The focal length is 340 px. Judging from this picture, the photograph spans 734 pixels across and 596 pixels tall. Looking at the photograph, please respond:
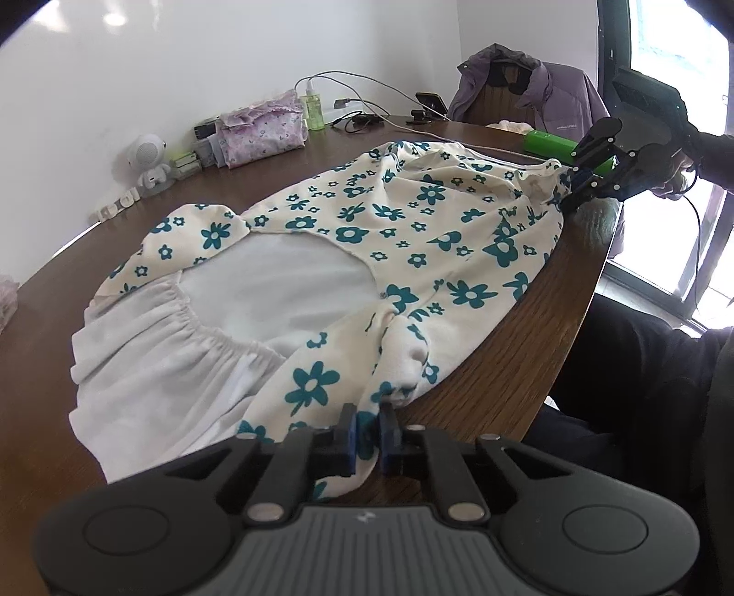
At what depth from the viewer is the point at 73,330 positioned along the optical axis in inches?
10.92

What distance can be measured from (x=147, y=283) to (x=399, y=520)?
1.045 feet

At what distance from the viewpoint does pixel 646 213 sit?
106.2 cm

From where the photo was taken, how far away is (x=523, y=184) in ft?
1.035

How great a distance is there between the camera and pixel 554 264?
0.256 metres

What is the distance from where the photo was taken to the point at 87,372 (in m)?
0.212

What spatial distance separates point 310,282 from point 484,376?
5.69 inches

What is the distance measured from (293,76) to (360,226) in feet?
2.405

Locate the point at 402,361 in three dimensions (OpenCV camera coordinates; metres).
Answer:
(0.016, 0.013, 0.159)

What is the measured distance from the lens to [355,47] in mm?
769

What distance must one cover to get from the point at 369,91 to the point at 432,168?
762 millimetres

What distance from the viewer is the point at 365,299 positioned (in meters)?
0.234

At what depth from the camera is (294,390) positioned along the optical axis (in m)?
0.168

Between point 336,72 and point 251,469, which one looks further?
point 336,72

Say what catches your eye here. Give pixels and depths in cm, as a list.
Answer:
- flowered garment (413,239): 28.2 cm
- table (527,366): 19.0 cm

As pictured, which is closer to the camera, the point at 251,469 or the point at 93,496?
the point at 93,496

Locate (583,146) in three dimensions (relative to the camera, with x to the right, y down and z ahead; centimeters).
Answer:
(25.0, -21.6, 29.4)

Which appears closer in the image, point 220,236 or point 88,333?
point 88,333
